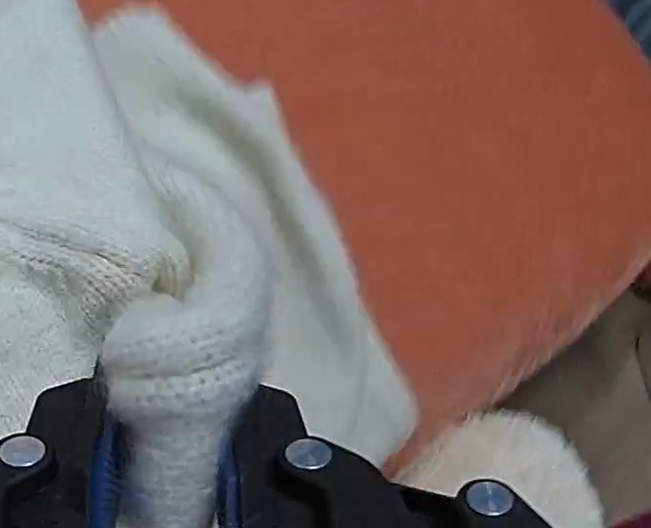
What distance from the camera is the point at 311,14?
424mm

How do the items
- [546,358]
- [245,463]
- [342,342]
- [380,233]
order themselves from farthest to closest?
[546,358] → [380,233] → [342,342] → [245,463]

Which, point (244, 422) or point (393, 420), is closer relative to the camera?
point (244, 422)

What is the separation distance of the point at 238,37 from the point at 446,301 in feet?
0.71

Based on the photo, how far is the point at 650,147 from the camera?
709 millimetres

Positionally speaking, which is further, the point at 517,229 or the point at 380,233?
the point at 517,229

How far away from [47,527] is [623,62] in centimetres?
98.2

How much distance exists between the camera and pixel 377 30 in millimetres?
462

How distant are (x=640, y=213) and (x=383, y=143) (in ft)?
1.23

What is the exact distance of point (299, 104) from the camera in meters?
0.37

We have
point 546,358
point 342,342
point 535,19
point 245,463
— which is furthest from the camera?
point 535,19

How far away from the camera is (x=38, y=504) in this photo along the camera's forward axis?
62 millimetres

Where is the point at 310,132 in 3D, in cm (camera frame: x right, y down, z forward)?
(-0.8, -8.1, 36.3)

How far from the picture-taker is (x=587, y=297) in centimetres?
46.5

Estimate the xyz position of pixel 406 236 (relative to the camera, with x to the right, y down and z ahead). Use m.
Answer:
(0.051, -0.016, 0.370)

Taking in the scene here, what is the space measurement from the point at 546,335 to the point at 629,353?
1.27 metres

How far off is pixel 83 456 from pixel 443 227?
13.57 inches

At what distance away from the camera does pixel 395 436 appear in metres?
0.26

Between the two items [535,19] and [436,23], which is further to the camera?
[535,19]

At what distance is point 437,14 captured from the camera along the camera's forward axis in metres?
0.53

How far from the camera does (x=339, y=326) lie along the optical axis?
252 millimetres

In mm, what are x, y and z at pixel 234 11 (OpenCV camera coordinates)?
(-57, -173, 379)

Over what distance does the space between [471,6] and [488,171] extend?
24.4 cm
